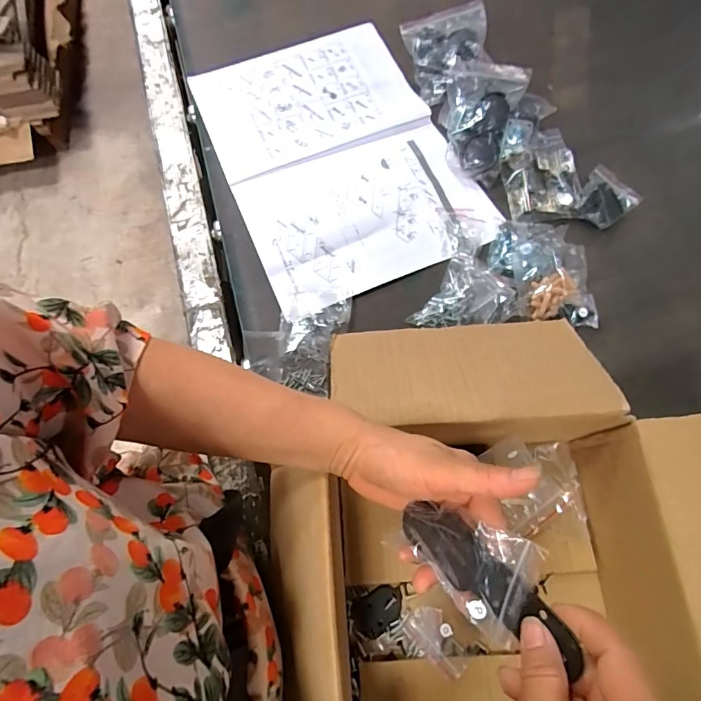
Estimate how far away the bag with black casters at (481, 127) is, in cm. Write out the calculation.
Opposite edges: (483, 61), (483, 179)
Physical size ≈ 14.8 cm
Apparent size = 179 - 61 = 118 px
Focal length ≈ 430 px
Depth = focal length * physical size / apparent size = 430 * 14.8 / 118 = 53.9 cm
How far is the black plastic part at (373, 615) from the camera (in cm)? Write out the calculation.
Opposite edges: (376, 586), (376, 639)
Physical size ≈ 4.8 cm
Apparent size = 639 - 586 = 53 px
Depth = focal length * physical size / apparent size = 430 * 4.8 / 53 = 38.9 cm
